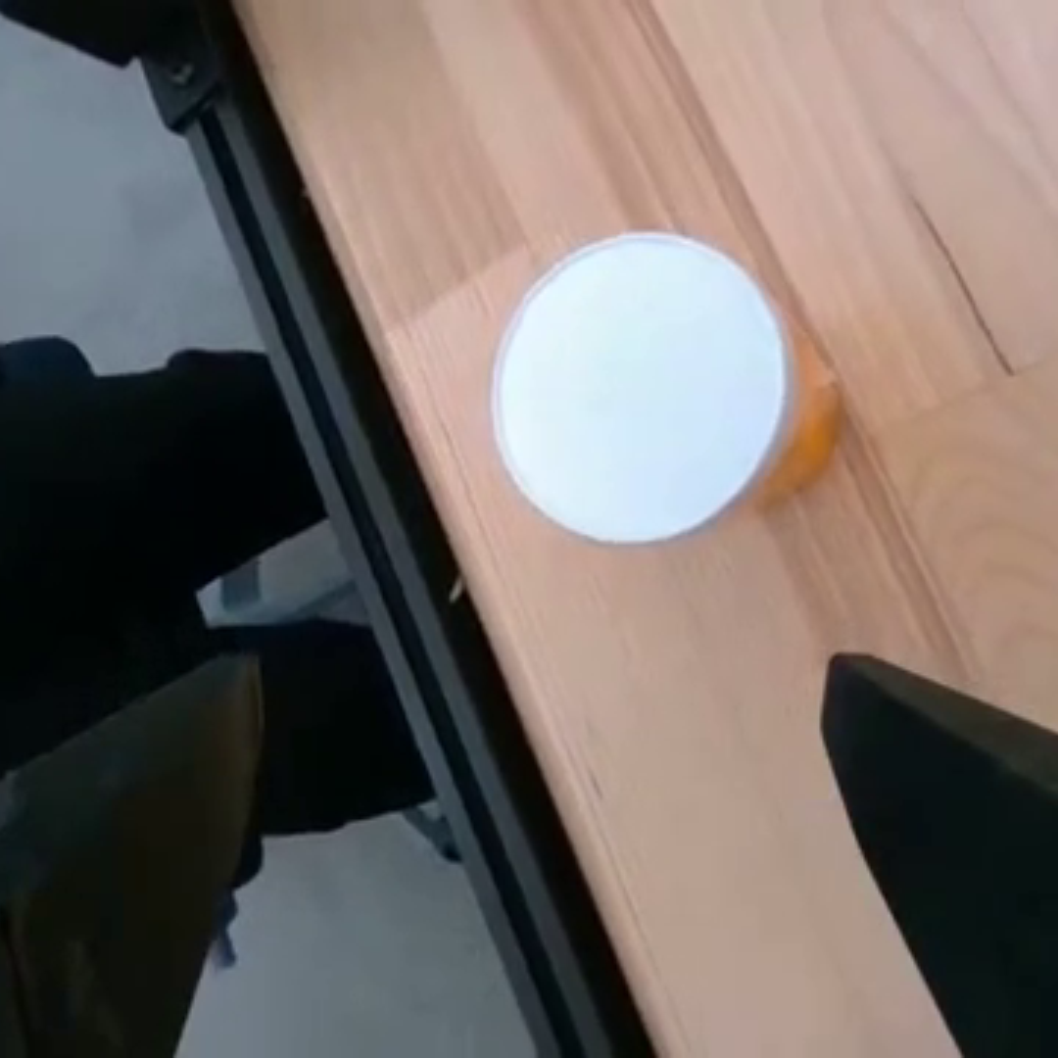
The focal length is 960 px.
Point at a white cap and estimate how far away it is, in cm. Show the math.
Location: (642, 401)
Edge pixels: (499, 436), (783, 341)
Size in the image = √((783 − 499)² + (436 − 341)²) = 299 px
Real size ≈ 4.4 cm
Depth = focal length × real size ÷ size in the image = 960 × 4.4 ÷ 299 = 14.1 cm
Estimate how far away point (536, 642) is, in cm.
22.3
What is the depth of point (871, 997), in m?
0.190
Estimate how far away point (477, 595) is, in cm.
23.1
